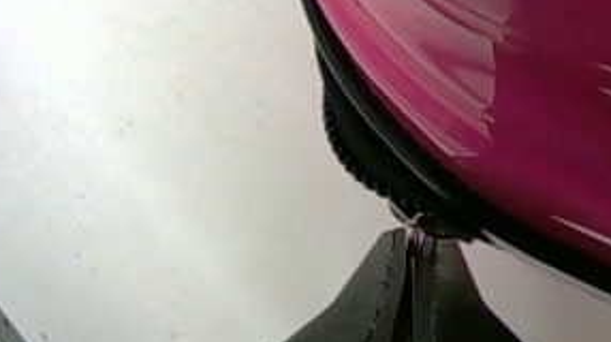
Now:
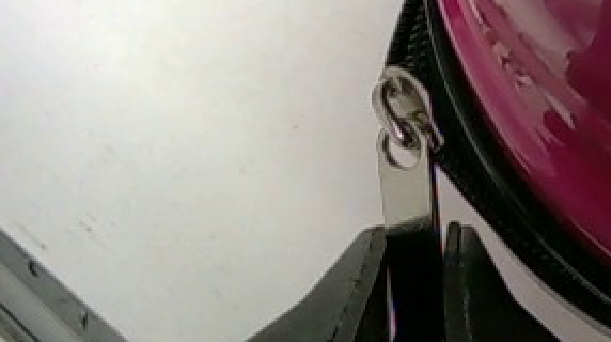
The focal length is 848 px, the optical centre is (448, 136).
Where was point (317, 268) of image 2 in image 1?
[177, 244]
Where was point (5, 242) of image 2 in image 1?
out of view
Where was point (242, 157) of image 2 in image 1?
[123, 118]
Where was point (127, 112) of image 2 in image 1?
[19, 54]
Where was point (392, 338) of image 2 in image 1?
moved
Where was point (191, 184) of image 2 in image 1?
[69, 139]
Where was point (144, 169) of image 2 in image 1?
[26, 116]
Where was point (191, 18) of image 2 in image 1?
out of view
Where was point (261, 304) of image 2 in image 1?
[118, 272]
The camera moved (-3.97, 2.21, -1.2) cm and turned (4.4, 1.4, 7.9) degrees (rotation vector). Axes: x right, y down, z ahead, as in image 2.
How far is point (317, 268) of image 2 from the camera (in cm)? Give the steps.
Same point in image 1: (177, 244)
Lens distortion: small
Without the rotation = (177, 244) rotated by (-4.4, -1.4, -7.9) degrees = (172, 351)
Disparity in x = 172 - 317 = -145 px
Pixels from centre = 172 - 448 = -276 px
Depth = (focal length * move right - pixels from centre * move ahead) / disparity = (848 * (-3.97) - (-276) * (-1.2)) / (-145) = (-3366.56 - 331.2) / (-145) = -3697.76 / (-145) = 25.5 cm
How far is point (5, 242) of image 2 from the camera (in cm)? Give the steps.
Same point in image 1: out of view, so can't triangulate
Estimated depth: about 27.7 cm
